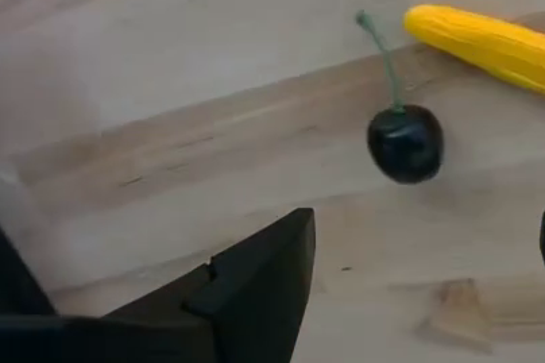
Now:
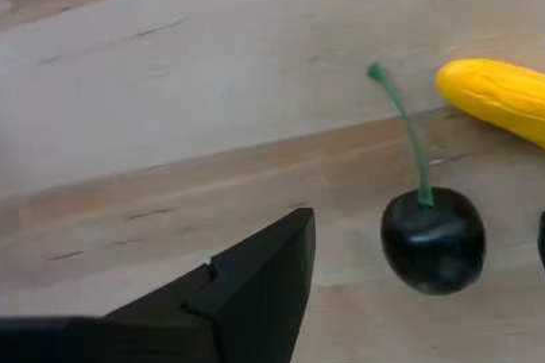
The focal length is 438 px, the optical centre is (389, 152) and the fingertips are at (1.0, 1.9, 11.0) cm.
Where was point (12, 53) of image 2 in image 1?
[96, 19]
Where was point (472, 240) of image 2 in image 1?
[432, 135]
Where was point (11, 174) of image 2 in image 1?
[87, 116]
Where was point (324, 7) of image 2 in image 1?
out of view
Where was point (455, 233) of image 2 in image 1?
[419, 130]
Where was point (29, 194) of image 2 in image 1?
[102, 131]
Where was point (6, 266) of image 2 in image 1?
[82, 194]
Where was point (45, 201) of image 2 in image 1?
[115, 136]
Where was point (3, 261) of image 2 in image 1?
[79, 189]
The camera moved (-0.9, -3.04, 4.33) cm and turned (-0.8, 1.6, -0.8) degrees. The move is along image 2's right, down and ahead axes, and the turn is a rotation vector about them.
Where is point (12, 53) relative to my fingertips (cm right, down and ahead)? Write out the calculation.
Same point in image 1: (96, 19)
Lens distortion: small
With the camera's turn undone = (96, 19) rotated by (0.8, -1.6, 0.8) degrees = (79, 5)
Shift in x = 79 - 12 = 67 px
Pixels from centre = 79 - 389 = -310 px
Depth = (focal length * move right - pixels from centre * move ahead) / shift = (438 * (-0.9) - (-310) * 4.33) / 67 = (-394.2 - (-1342.3)) / 67 = 948.1 / 67 = 14.2 cm
Right of the camera: about -12.4 cm
Down from the camera: about -3.2 cm
From the fingertips = (right, down, depth) - fingertips = (-12.4, -3.2, 14.2) - (1.0, 1.9, 11.0) = (-13.4, -5.1, 3.2) cm
If I closed now, would that point be between the fingertips? no
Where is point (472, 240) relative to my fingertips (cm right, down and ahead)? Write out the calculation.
Same point in image 1: (432, 135)
Lens distortion: small
With the camera's turn undone = (432, 135) rotated by (0.8, -1.6, 0.8) degrees = (420, 129)
Shift in y = 129 - 240 = -111 px
Pixels from centre = 129 - 152 = -23 px
Depth = (focal length * move down - pixels from centre * move ahead) / shift = (438 * (-3.04) - (-23) * 4.33) / (-111) = (-1331.52 - (-99.59)) / (-111) = -1231.93 / (-111) = 11.1 cm
Right of the camera = (x - centre x) * depth / focal length = (472 - 389) * 11.1 / 438 = 2.1 cm
Down from the camera = (y - centre y) * depth / focal length = (240 - 152) * 11.1 / 438 = 2.2 cm
From the fingertips = (right, down, depth) - fingertips = (2.1, 2.2, 11.1) - (1.0, 1.9, 11.0) = (1.1, 0.3, 0.1) cm
If I closed now, would that point be between the fingertips? yes
